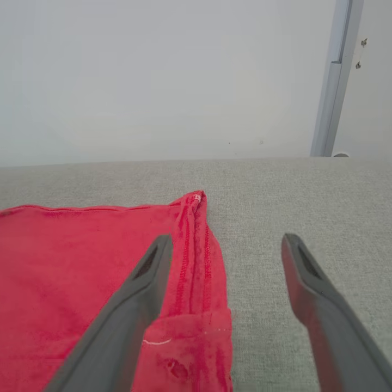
the vertical post at column 335, row 82 vs the spot at pixel column 160, row 362 nearer: spot at pixel column 160, row 362
sensor-to-spot at pixel column 14, row 18 distance (meters): 0.456
farther object (the spot at pixel column 116, row 348 | the spot at pixel column 231, row 242): spot at pixel column 231, row 242
Distance (the vertical post at column 335, row 82, the spot at pixel column 116, row 348) (meters): 0.573
